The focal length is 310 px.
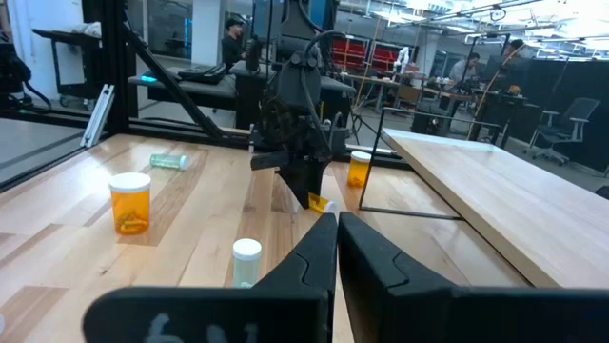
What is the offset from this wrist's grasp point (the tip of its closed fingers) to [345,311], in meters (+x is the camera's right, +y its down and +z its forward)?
(0.028, 0.125, 0.209)

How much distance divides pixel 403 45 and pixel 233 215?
470.5 centimetres

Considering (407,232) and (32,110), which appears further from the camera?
(32,110)

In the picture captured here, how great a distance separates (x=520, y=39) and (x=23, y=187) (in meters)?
5.36

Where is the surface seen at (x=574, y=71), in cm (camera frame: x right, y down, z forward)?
(366.5, -139.0, 418.7)

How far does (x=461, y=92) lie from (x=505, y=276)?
472.3 centimetres

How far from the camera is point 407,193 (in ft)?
2.13

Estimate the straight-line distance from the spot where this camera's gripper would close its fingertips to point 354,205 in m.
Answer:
0.46

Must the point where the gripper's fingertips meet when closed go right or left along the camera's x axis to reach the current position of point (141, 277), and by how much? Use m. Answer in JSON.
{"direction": "left", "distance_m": 0.184}

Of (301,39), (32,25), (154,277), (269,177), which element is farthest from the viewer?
(32,25)

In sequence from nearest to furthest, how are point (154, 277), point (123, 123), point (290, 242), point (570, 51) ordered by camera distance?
point (154, 277) < point (290, 242) < point (123, 123) < point (570, 51)

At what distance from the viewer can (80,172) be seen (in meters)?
0.50

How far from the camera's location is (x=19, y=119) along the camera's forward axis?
0.68m

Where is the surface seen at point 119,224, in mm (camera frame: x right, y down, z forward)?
(-230, 63, 370)

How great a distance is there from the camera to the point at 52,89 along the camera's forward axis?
3616 mm

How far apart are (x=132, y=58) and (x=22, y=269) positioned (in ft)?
1.74

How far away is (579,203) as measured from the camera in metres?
0.30

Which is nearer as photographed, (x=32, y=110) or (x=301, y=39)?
(x=301, y=39)

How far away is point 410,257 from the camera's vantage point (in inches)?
2.79

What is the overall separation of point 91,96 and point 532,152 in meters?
6.07

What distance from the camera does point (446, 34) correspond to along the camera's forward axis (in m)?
4.39

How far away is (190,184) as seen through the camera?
1.736ft

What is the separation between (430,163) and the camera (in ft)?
1.15

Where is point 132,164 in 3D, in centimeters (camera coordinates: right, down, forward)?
(-32.6, -1.5, 56.4)

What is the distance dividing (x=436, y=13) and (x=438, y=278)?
5.20 m

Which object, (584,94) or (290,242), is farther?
(584,94)

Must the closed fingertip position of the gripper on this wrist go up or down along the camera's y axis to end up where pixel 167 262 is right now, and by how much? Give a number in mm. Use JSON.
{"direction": "down", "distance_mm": 82}
